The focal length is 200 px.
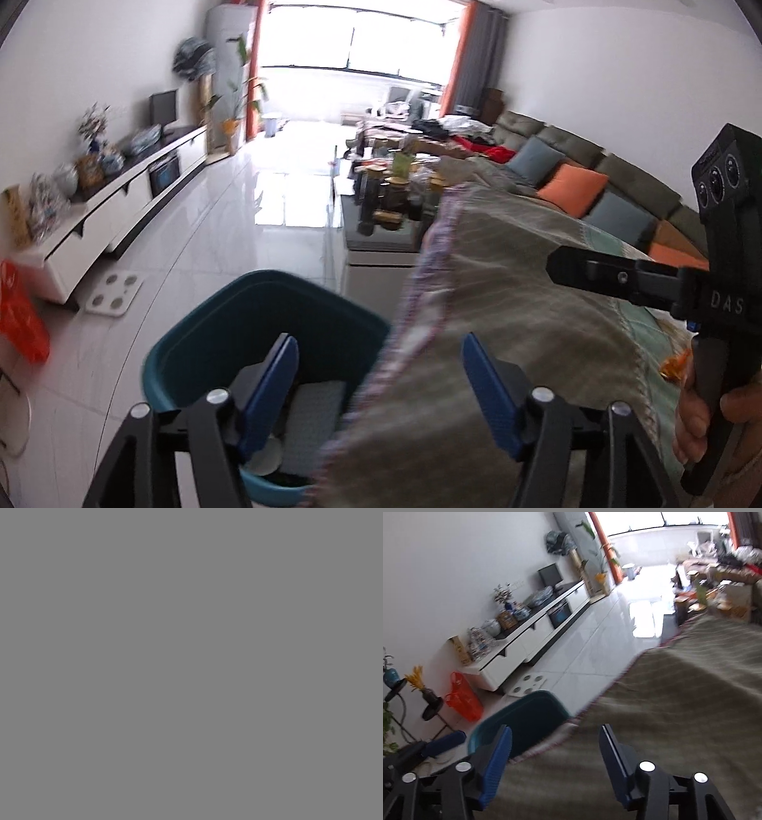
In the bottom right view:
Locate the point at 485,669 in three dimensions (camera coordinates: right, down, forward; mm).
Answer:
(-683, 23, 1444)

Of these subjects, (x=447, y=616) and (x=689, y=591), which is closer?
(x=689, y=591)

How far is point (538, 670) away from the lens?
1.797 meters

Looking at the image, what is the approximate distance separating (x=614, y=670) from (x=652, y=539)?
3.826 metres

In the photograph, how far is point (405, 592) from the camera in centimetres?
108.5

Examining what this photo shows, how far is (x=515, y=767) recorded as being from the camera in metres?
0.178

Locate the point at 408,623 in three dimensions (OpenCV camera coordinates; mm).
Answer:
(-1308, -377, 1137)

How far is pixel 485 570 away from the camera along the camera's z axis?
5.684 ft

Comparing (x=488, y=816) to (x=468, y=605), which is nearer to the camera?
(x=488, y=816)

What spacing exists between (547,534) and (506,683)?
2.363 metres

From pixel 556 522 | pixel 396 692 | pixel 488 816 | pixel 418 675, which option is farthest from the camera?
pixel 556 522

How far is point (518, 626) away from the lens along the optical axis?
68.98 inches

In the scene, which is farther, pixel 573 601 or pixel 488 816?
pixel 573 601

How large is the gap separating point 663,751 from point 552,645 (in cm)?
204.3

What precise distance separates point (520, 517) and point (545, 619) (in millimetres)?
1621

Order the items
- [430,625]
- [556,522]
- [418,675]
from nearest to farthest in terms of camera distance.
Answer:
[418,675]
[430,625]
[556,522]

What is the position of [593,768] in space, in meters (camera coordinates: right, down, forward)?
(0.020, 0.091, 0.158)

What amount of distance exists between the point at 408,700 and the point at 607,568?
3291 millimetres

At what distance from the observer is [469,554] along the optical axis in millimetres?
1545

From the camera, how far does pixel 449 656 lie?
1.455 metres

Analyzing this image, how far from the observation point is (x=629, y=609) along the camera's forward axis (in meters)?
2.305

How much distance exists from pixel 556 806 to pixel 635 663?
0.187 m

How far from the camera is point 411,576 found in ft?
3.624
